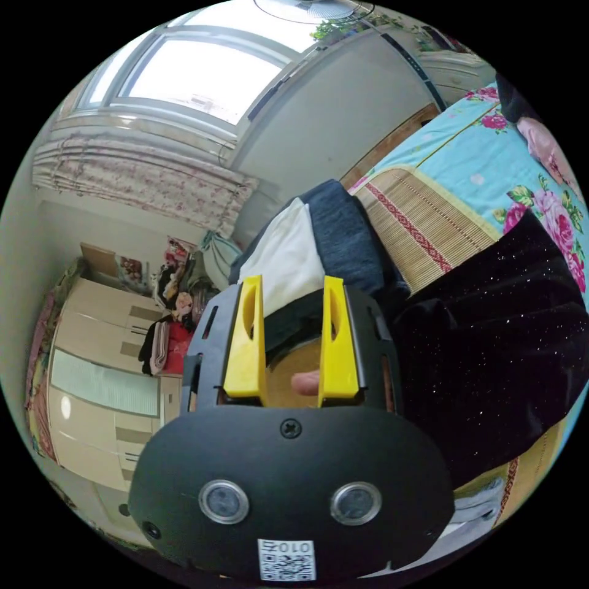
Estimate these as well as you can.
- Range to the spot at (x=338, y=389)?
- 2.4 inches from the camera.
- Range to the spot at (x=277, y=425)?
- 1.8 inches from the camera.
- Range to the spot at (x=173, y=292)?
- 50.8 inches from the camera.
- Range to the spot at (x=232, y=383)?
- 2.4 inches from the camera.
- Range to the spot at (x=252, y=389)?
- 2.4 inches from the camera.
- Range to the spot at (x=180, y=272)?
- 52.8 inches from the camera.
